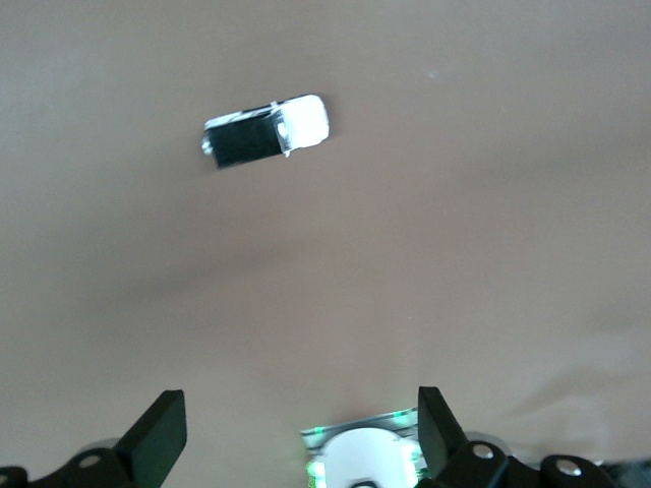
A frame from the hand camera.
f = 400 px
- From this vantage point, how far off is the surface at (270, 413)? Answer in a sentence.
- In camera coordinates, the surface at (270, 413) has a depth of 63.1 centimetres.
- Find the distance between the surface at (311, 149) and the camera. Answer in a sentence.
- The z-distance from the camera to the surface at (311, 149) is 45.3 centimetres.
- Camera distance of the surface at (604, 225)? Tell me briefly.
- The depth of the surface at (604, 225) is 51.4 centimetres.
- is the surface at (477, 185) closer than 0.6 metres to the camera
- yes
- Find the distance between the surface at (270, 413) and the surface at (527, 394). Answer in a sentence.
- The direct distance between the surface at (270, 413) and the surface at (527, 394) works out to 42.2 centimetres.
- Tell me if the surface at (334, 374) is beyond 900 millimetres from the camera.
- no
